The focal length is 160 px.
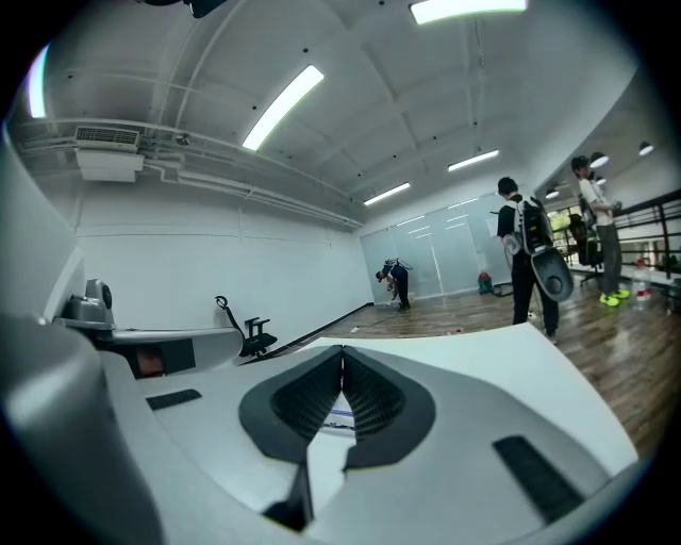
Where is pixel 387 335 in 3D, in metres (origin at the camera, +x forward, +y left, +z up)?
(2.345, -0.703, -1.025)

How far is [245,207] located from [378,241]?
12.094 ft

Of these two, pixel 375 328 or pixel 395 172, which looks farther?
pixel 395 172

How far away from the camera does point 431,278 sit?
4022 mm

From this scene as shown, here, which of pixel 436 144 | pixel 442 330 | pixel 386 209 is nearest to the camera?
pixel 442 330

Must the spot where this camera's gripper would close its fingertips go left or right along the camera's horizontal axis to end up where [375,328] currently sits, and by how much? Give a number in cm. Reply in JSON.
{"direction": "right", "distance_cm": 60.2}

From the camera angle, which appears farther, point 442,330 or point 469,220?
point 469,220

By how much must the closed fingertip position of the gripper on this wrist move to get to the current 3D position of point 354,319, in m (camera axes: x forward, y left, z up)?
(3.576, -0.298, -1.126)

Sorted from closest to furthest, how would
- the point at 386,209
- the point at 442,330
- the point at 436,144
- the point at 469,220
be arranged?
1. the point at 442,330
2. the point at 436,144
3. the point at 469,220
4. the point at 386,209

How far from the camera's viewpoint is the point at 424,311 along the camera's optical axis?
308.9 cm

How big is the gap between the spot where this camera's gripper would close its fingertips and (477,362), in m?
0.42

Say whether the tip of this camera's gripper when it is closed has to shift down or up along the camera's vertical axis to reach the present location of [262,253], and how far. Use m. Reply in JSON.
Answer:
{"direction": "up", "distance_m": 0.337}

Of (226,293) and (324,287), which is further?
(324,287)

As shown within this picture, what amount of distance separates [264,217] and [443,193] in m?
4.46

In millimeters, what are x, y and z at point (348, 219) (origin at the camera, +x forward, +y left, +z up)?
(4336, -166, 1382)

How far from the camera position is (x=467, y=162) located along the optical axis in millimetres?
2350

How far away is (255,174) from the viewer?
2623mm

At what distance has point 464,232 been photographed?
3.50 metres

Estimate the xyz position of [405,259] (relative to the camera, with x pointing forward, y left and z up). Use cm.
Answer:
(440.0, -180.5, 30.1)

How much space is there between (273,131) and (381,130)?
2007 millimetres

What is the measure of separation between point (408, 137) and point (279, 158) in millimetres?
2696

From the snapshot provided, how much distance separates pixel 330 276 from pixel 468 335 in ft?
11.67

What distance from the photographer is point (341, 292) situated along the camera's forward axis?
404.8 centimetres

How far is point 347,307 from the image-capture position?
410.4 centimetres

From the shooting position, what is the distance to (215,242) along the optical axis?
6.873 ft

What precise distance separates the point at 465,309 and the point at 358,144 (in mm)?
3849

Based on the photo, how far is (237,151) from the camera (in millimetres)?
2009
